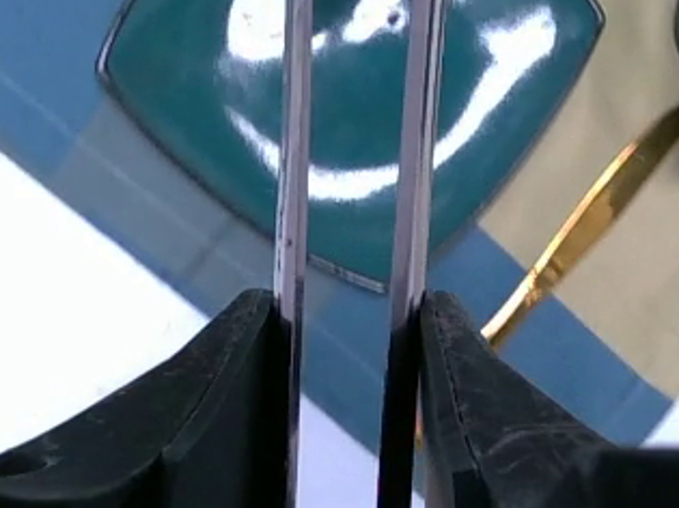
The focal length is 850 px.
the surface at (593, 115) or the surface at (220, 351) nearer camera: surface at (220, 351)
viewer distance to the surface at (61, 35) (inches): 15.2
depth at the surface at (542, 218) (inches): 16.3
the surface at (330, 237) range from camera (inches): 15.3
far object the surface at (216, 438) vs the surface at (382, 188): surface at (382, 188)
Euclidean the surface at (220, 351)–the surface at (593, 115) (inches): 13.3
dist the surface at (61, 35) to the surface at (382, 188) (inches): 6.4
